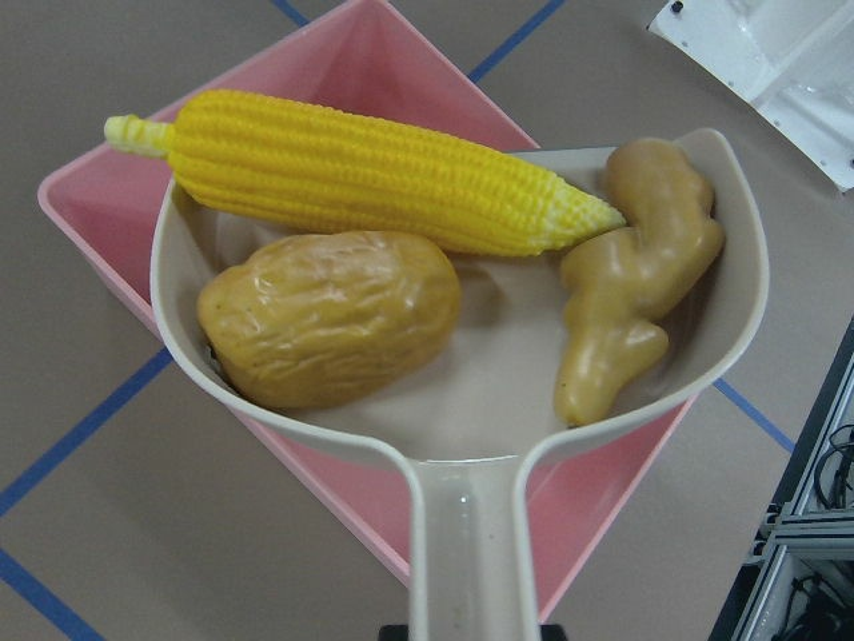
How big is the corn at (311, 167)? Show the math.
Actual size ≈ 16.6 cm
Opposite edges: (106, 125), (611, 229)
Apparent size = √((611 - 106)² + (229 - 125)²) = 516 px
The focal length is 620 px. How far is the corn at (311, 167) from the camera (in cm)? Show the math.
Distance = focal length · actual size / apparent size = 620 · 16.6 / 516 = 19.9 cm
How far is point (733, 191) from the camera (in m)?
0.219
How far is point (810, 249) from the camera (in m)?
0.581
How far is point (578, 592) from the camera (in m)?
0.410
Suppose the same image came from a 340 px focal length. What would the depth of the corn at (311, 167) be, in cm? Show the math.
Distance = focal length · actual size / apparent size = 340 · 16.6 / 516 = 10.9 cm
